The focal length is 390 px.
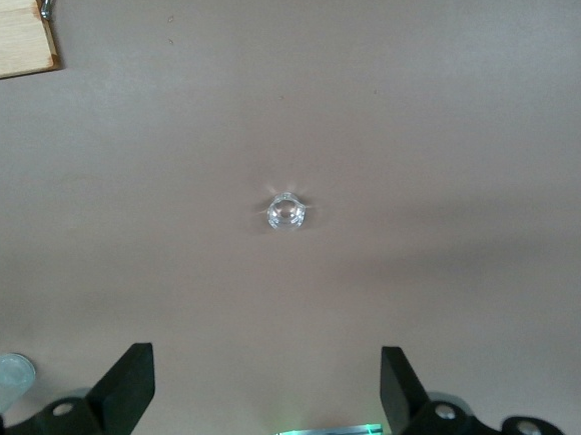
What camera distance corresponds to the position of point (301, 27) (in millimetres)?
521

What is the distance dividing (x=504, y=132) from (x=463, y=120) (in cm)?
6.5

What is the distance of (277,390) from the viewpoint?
0.654 m

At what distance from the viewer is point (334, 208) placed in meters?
0.581

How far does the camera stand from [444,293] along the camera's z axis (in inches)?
24.16

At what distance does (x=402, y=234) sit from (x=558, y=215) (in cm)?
24.3

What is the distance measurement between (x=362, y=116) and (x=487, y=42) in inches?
7.83

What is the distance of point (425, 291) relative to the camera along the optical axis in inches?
24.14

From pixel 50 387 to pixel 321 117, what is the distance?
24.58 inches

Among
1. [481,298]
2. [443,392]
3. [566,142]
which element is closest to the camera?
[566,142]

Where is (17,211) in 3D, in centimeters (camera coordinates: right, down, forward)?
(-40.8, -0.9, 58.0)

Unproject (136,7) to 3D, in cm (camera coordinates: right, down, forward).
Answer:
(-20.6, -28.2, 51.5)

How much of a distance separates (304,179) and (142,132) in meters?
0.240

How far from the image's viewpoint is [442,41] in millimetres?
526

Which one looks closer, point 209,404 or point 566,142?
point 566,142

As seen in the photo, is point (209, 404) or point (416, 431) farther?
point (209, 404)

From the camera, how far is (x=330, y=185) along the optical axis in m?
0.573

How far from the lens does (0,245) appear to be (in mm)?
592

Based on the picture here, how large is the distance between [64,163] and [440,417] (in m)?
0.605

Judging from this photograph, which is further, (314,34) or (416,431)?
(314,34)

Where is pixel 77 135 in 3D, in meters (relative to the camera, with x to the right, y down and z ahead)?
(-0.305, -0.118, 0.554)

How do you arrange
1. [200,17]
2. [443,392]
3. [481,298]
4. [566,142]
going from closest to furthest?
[200,17] → [566,142] → [481,298] → [443,392]

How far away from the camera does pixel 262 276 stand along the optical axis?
1.986 ft
